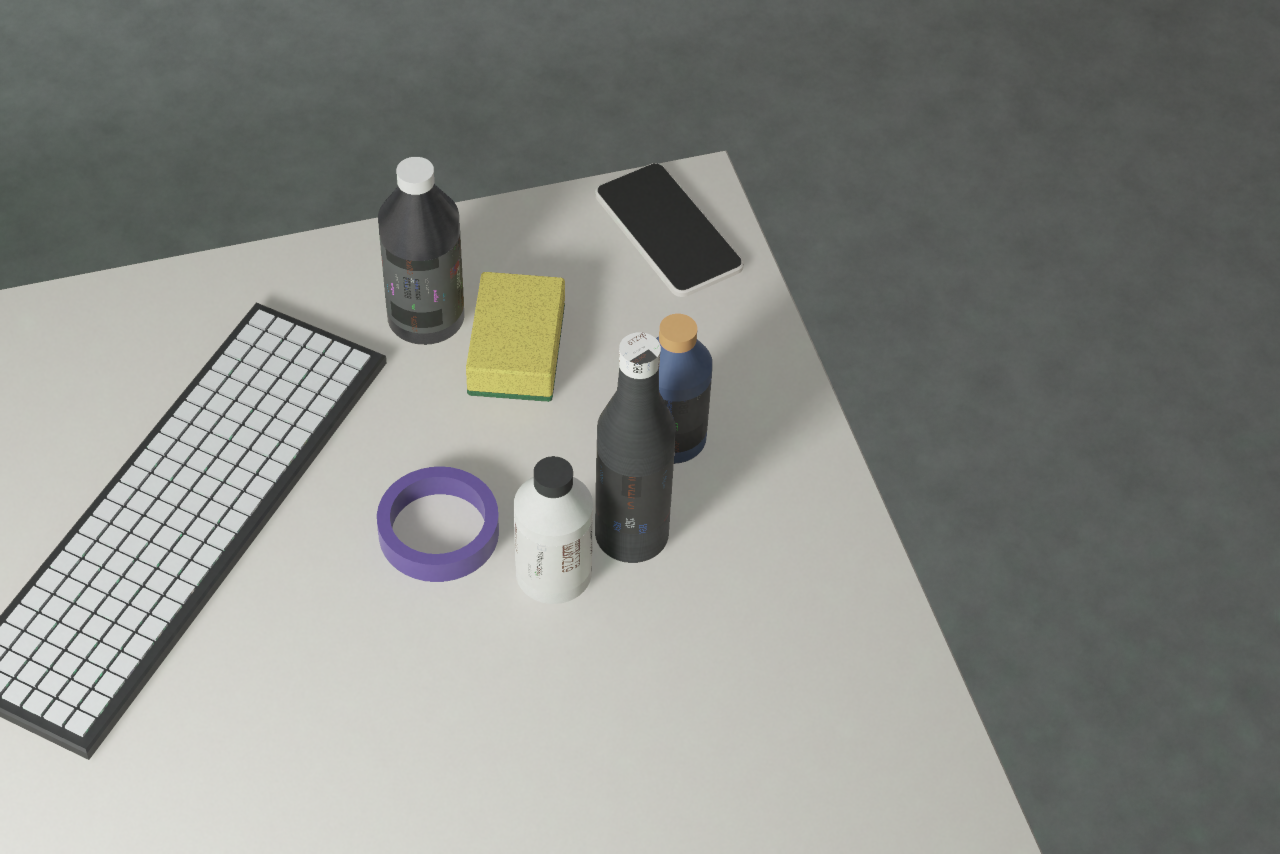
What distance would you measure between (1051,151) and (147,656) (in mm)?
1776

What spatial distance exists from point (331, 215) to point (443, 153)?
0.618 ft

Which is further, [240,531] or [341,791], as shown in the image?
[240,531]

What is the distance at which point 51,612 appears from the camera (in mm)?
1691

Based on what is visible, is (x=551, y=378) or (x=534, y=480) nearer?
(x=534, y=480)

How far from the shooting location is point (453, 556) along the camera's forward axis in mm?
1725

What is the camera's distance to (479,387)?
1.85 meters

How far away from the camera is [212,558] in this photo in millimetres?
1726

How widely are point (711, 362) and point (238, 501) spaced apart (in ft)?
1.30

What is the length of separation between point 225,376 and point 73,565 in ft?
0.71

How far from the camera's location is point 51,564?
1718 mm

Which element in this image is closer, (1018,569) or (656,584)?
(656,584)

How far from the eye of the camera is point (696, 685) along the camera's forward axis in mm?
1686

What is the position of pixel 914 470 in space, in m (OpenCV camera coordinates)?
(0.339, 0.054, 2.710)

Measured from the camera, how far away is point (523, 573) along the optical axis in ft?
5.62

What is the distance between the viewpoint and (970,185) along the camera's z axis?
301.8 cm

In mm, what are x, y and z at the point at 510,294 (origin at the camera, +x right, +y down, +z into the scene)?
(-111, -114, 1880)
